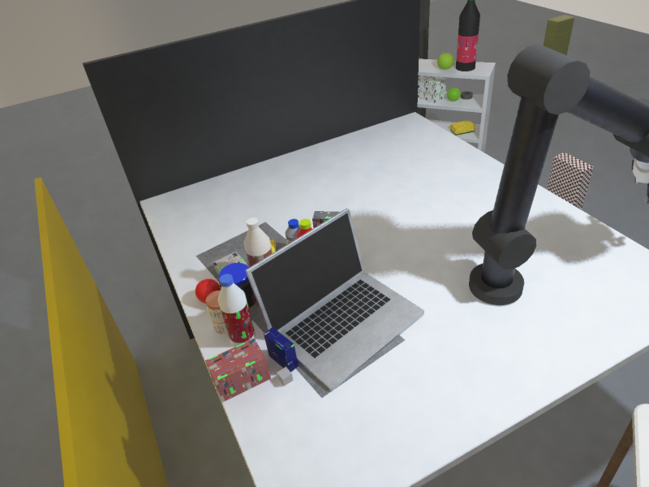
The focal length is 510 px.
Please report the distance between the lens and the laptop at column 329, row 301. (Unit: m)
1.33 metres
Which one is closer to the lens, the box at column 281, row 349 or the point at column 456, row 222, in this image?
The box at column 281, row 349
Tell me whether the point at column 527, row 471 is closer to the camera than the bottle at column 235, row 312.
No
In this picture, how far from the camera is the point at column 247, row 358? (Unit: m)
1.13 metres
